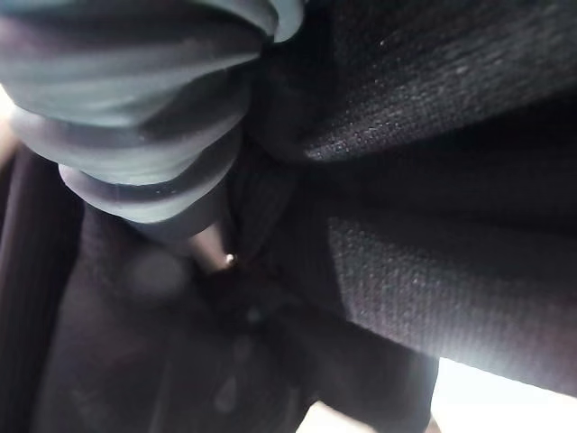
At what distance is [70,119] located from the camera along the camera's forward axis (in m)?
0.051

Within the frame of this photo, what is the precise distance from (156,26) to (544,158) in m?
0.056

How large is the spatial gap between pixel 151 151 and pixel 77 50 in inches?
0.68

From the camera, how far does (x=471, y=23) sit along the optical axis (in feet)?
0.110

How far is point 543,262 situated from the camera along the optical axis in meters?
0.039

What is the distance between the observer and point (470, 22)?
33 millimetres

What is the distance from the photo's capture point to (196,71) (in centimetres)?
4.6

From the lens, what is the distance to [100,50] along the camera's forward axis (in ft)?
0.128

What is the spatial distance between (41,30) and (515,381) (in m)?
0.087

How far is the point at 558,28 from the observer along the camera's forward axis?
0.031 m

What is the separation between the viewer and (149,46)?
0.131ft

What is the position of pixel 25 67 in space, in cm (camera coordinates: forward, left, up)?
(4.1, 3.7, 2.4)

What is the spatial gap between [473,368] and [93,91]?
75 millimetres

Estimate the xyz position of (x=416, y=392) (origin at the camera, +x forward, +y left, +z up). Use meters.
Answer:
(0.089, -0.044, -0.051)

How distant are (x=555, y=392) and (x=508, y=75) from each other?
4.5cm

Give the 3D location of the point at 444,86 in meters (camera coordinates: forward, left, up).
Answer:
(0.039, -0.023, 0.020)

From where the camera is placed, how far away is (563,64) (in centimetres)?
3.2
